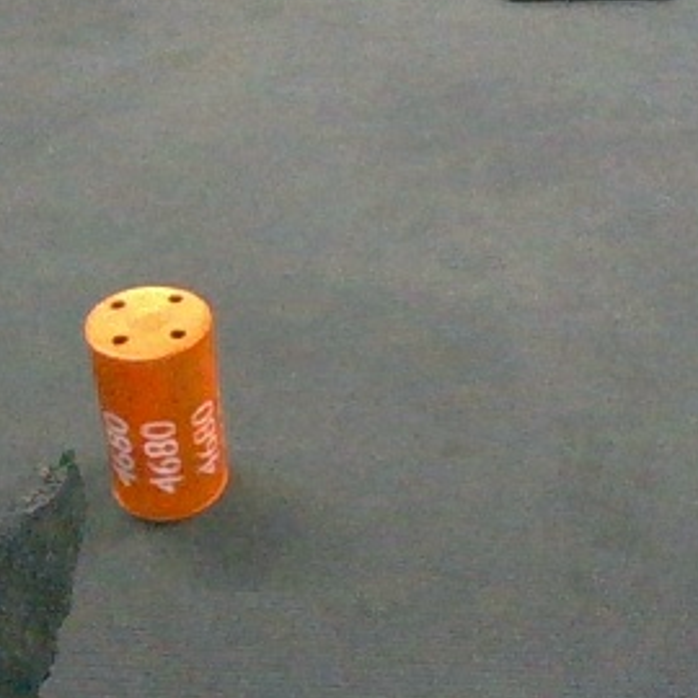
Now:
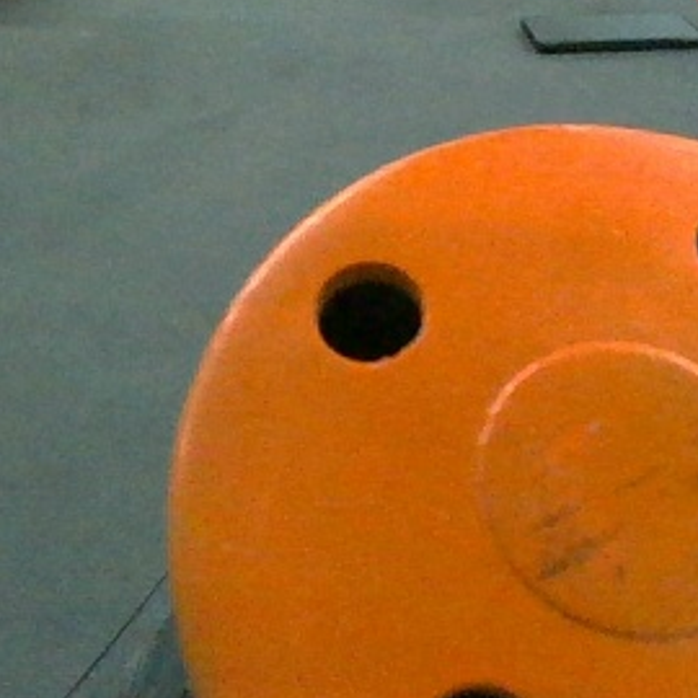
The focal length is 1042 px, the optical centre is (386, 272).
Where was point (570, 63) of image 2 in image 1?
[538, 9]
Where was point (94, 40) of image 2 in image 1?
out of view
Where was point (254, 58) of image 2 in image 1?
[233, 0]
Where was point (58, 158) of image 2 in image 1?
[31, 83]
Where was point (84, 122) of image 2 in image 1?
[60, 53]
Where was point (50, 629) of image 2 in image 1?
out of view
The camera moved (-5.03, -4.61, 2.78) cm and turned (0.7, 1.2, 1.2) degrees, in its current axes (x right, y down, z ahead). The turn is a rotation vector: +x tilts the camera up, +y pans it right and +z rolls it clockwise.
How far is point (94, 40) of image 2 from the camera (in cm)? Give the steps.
Match in image 1: out of view, so can't triangulate
Estimated depth ≈ 99.7 cm
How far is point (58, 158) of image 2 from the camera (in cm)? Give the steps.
Match in image 1: (31, 83)
Lens distortion: small
Without the rotation = (31, 83) rotated by (-0.7, -1.2, -1.2) degrees = (3, 103)
Shift in x = 3 − 58 = -55 px
Pixels from centre = 3 − 386 = -383 px
Depth = (focal length × move right − pixels from centre × move ahead) ÷ shift = (1042 × (-5.03) − (-383) × 2.78) ÷ (-55) = (-5241.26 − (-1064.74)) ÷ (-55) = -4176.52 ÷ (-55) = 75.9 cm
